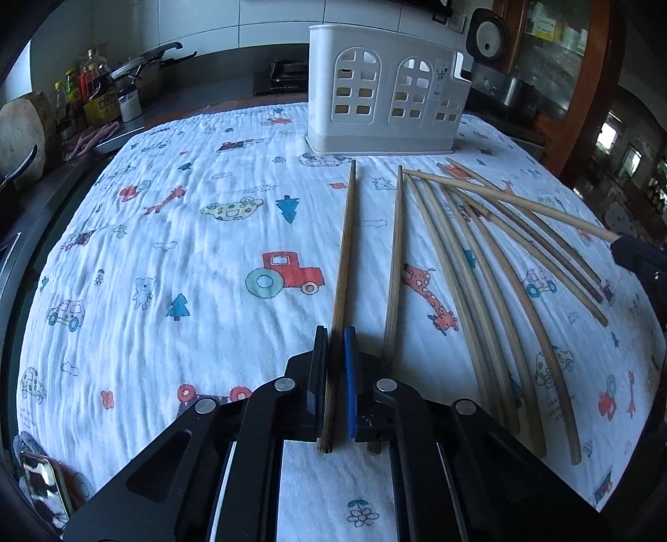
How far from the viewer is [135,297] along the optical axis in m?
0.13

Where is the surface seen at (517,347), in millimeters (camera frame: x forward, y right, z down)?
(125, 111, 48)

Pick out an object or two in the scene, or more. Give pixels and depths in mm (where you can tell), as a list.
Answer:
- white utensil holder (384, 95): 212 mm
- phone (41, 479)
- patterned cloth (187, 250): 157 mm
- wooden chopstick (344, 250): 164 mm

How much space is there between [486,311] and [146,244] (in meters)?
0.24

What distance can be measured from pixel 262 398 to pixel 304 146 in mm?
263

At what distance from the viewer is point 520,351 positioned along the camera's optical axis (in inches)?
4.85

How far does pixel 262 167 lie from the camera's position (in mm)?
230

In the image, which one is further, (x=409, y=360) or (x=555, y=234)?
(x=555, y=234)

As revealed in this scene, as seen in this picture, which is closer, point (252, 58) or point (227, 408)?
point (227, 408)

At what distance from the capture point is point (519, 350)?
12.4 centimetres

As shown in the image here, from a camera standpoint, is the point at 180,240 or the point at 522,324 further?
the point at 180,240

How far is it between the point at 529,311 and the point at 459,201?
0.12 meters

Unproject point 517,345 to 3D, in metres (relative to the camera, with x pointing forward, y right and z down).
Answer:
(0.125, 0.112, 0.047)

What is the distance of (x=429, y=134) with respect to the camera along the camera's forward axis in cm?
26.2

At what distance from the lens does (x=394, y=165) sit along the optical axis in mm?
251

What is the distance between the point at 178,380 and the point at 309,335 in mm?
75

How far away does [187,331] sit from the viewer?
0.12 meters

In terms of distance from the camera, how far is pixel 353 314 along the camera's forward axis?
0.14 meters
